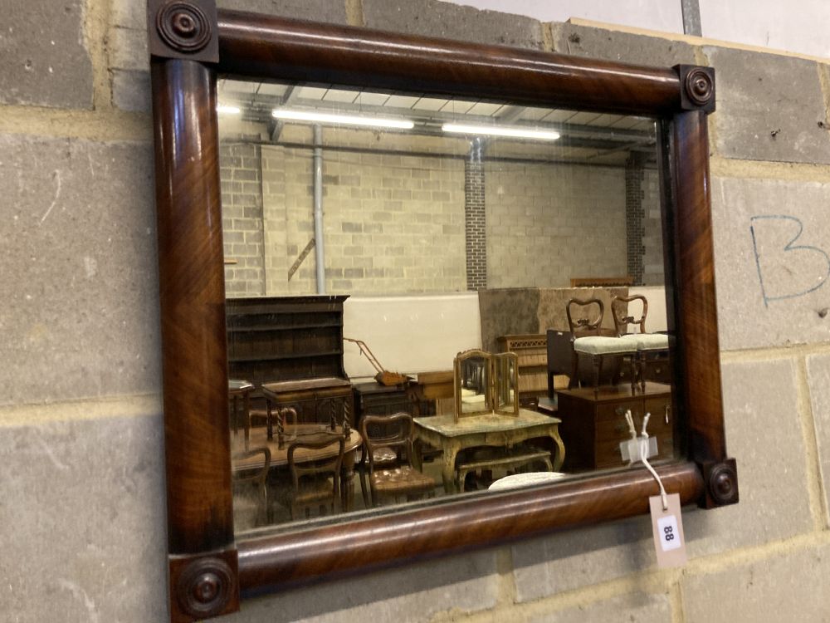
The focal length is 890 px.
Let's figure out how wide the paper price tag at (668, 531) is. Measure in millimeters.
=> 30 mm.
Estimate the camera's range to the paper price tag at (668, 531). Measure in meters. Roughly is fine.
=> 0.92 m.
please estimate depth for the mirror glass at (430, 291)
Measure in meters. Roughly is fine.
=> 0.85 m.
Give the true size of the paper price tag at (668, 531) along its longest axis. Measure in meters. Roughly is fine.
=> 0.07 m.
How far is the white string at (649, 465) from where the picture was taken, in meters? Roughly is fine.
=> 0.93 m.
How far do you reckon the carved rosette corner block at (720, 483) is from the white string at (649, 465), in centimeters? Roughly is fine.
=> 9 cm.
